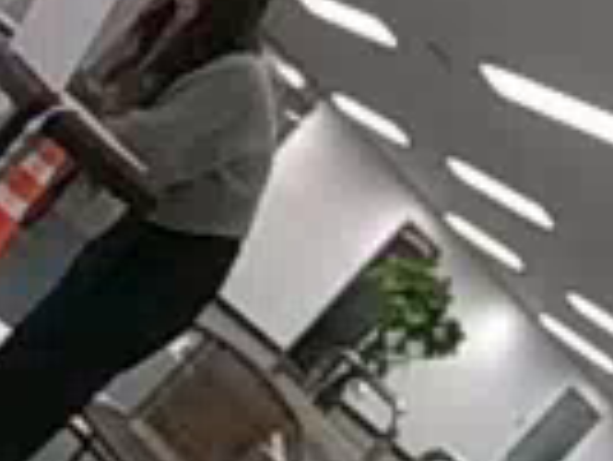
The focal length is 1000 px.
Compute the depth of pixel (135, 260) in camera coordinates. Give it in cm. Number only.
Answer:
214.8
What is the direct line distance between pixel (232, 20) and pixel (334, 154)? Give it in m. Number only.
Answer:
5.428
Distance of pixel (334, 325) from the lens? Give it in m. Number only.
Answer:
7.579
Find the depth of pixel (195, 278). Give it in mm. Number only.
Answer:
2181
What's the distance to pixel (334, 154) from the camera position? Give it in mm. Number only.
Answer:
7673
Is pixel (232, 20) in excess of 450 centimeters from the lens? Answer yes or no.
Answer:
no
